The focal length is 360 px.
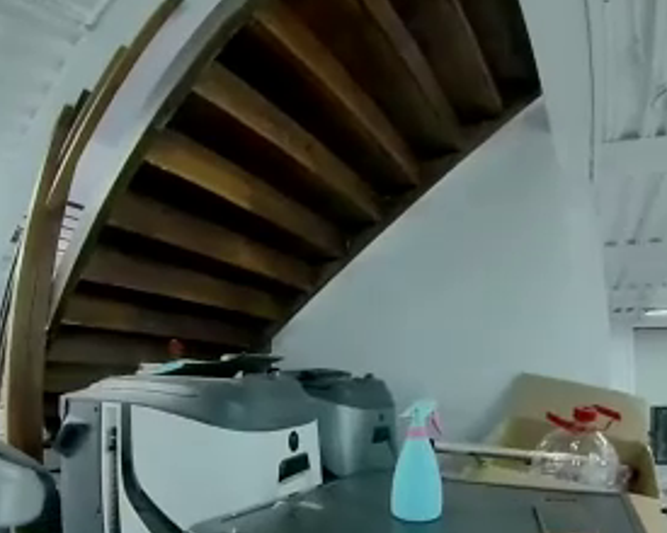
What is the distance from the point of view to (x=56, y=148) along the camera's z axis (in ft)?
5.160

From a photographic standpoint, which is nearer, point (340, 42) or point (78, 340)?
point (340, 42)

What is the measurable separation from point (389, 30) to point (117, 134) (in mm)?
1144

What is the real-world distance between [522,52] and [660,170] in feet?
4.737

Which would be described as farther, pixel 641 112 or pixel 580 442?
pixel 641 112

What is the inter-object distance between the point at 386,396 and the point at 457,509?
3.506ft

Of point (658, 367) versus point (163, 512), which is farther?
point (658, 367)

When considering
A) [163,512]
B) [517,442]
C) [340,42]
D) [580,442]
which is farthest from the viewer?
[340,42]

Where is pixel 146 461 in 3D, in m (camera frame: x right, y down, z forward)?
(-0.426, 0.408, 0.678)

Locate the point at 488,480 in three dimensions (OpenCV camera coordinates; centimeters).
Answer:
(37.0, 49.6, 70.3)

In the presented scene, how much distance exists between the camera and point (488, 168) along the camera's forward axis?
1.908 metres

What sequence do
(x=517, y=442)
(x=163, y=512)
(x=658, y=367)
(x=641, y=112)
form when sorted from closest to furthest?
(x=163, y=512) → (x=517, y=442) → (x=641, y=112) → (x=658, y=367)

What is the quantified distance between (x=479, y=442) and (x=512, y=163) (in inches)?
58.74

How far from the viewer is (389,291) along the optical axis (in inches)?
78.13

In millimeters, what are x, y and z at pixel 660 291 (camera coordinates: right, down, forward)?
(5121, 111, 4476)

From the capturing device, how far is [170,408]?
71.7cm

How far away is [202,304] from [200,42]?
120.6cm

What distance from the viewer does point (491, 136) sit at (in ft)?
6.313

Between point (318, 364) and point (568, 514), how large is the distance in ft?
5.764

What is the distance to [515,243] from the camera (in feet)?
5.783

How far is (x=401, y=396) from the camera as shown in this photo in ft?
5.864

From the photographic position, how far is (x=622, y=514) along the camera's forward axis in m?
0.387

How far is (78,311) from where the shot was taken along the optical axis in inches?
58.64
